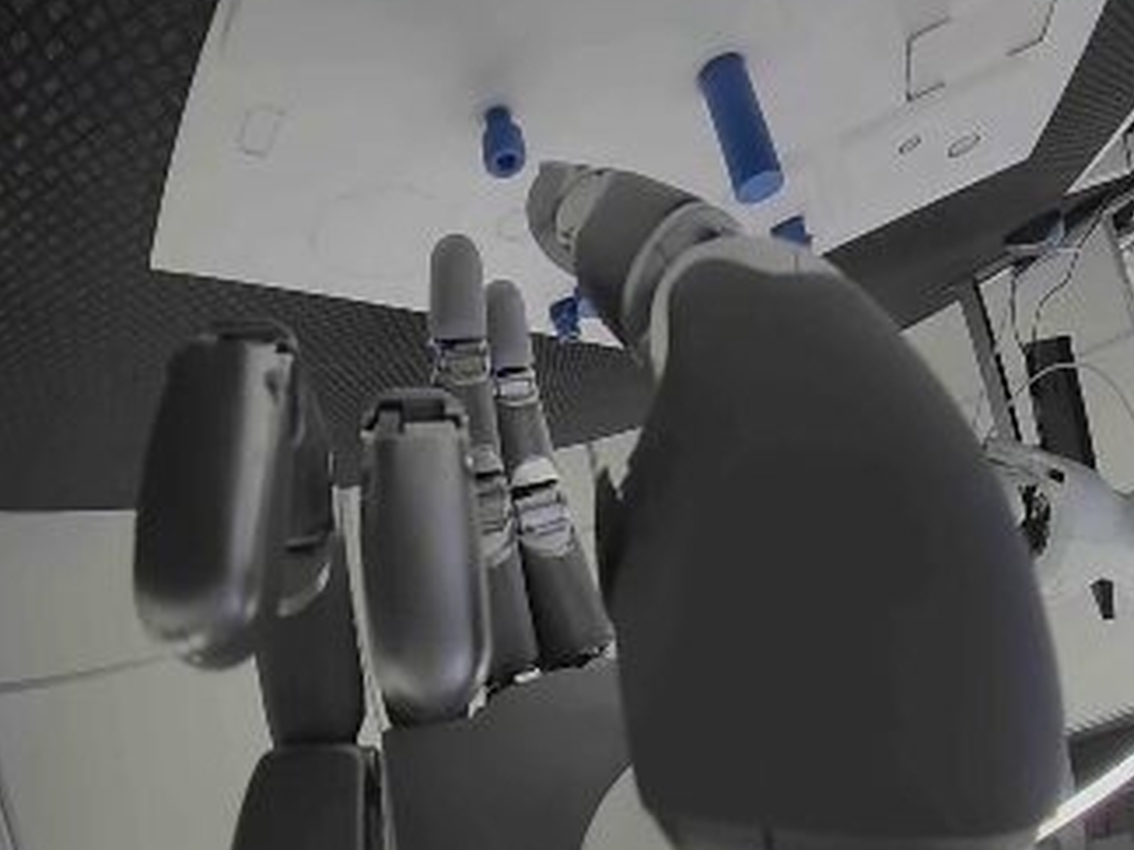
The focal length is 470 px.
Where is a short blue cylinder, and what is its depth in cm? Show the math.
Position in the image: (750, 159)
Edge pixels: (718, 60), (763, 196)
Size in pixels = √((763 - 718)² + (196 - 60)²) = 143 px
Physical size ≈ 4.3 cm
Distance = focal length · physical size / size in pixels = 470 · 4.3 / 143 = 14.1 cm
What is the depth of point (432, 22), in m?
0.108
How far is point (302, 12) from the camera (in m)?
0.088
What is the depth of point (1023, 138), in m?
0.247
